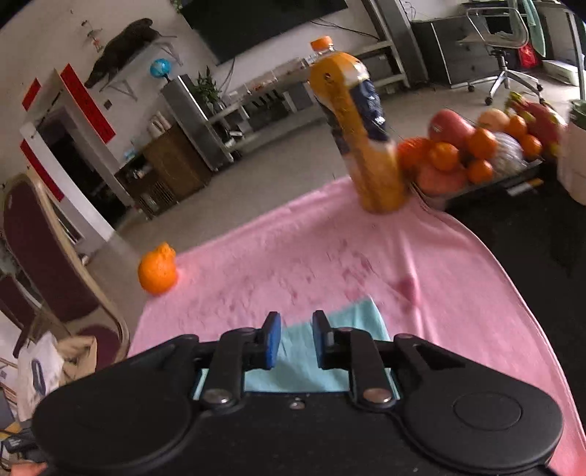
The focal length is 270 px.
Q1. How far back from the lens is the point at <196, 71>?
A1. roughly 5.9 feet

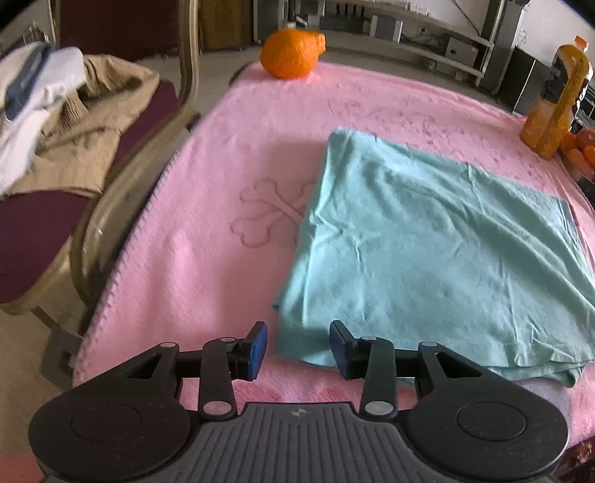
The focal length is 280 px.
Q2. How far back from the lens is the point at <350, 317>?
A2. roughly 0.6 feet

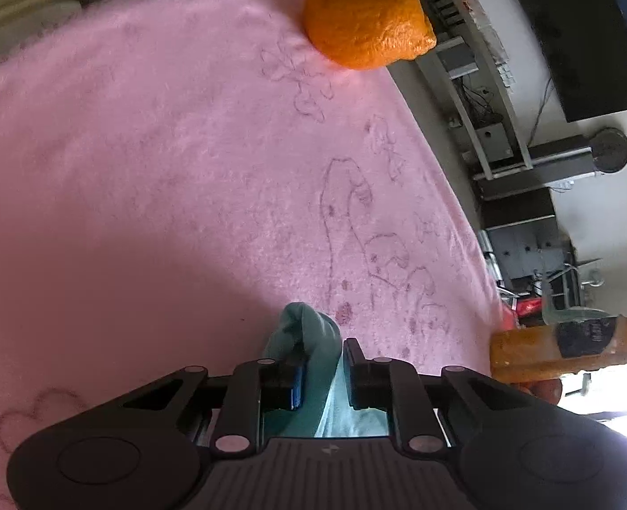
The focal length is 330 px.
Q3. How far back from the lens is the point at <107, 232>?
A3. roughly 0.3 feet

